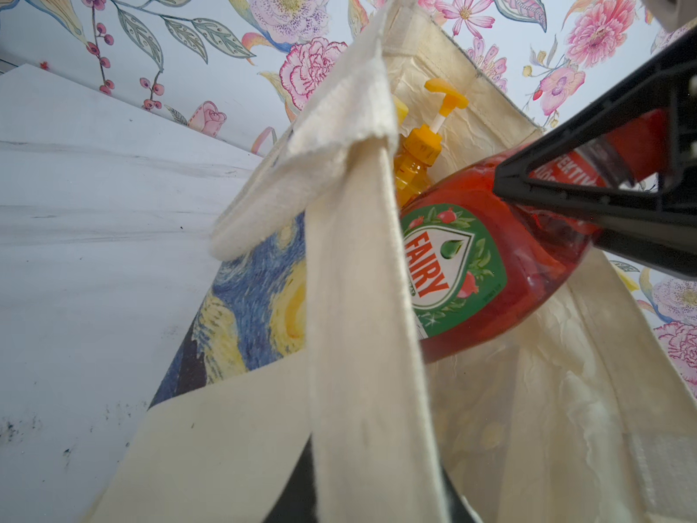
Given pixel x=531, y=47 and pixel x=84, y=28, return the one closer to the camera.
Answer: pixel x=84, y=28
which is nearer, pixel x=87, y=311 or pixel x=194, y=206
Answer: pixel x=87, y=311
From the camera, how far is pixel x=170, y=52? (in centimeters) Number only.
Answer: 46.2
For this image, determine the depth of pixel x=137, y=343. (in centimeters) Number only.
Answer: 26.1
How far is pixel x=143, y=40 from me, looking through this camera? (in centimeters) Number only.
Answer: 44.8
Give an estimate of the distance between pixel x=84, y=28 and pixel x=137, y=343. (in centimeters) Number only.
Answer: 45.0
